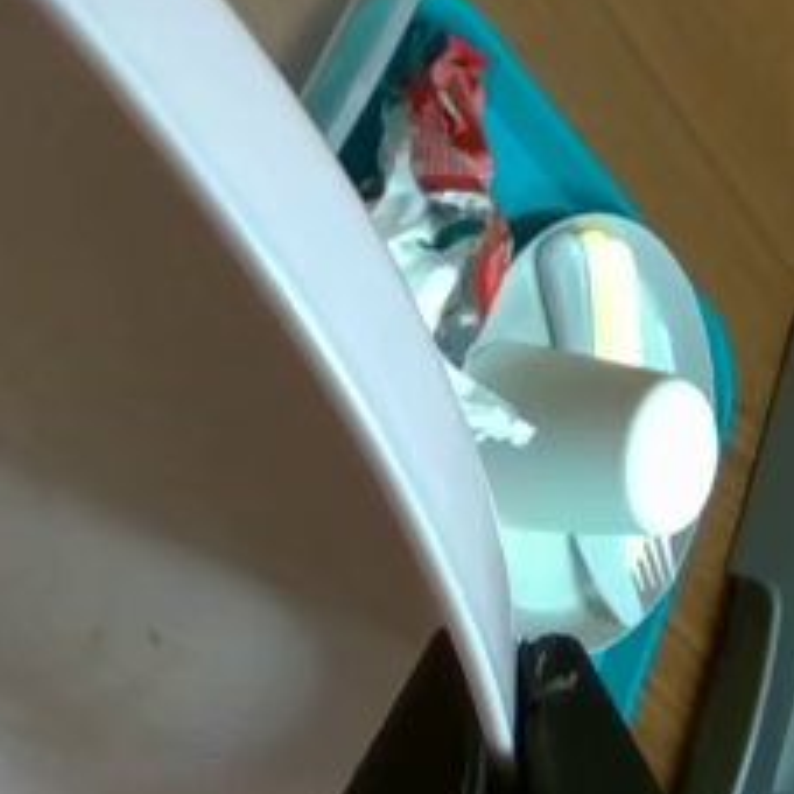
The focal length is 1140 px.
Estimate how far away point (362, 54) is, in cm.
28.5
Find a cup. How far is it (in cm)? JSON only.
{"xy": [613, 470], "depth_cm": 39.2}
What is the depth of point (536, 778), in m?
0.067
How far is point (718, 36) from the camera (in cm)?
59.8
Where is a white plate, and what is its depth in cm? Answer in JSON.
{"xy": [557, 606], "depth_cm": 48.9}
